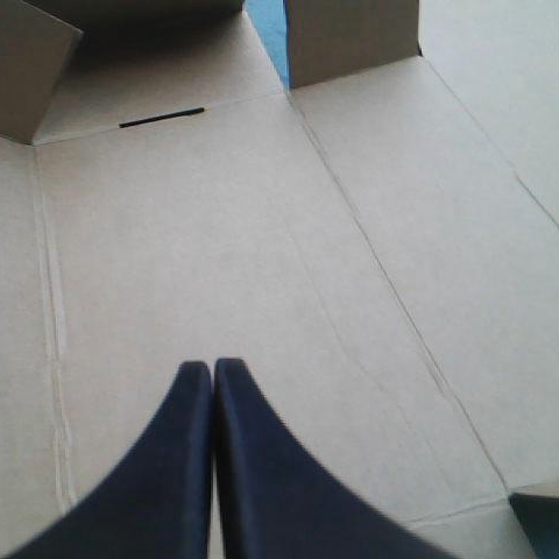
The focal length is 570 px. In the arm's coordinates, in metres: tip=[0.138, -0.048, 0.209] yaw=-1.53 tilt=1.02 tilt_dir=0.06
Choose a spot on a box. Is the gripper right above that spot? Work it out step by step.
Box: pixel (188, 233)
Spot straight below the gripper: (228, 550)
Offset right in the picture ≈ -0.017 m
Offset up in the picture ≈ 0.170 m
Picture right, in the arm's axes = (cos(yaw), sin(yaw)) = (cos(-1.53), sin(-1.53)) = (0.041, -0.999)
Picture up, in the arm's axes = (-sin(yaw), cos(yaw)) = (0.999, 0.041)
Move = offset right × picture right + offset up × picture up = -0.017 × (0.041, -0.999) + 0.170 × (0.999, 0.041) = (0.169, 0.024) m
New position = tip + move = (0.138, -0.048) + (0.169, 0.024) = (0.307, -0.024) m
Length of the move = √(0.169² + 0.024²) = 0.171 m
Lined up (within 0.02 m)? 0.171 ≥ 0.02, so no
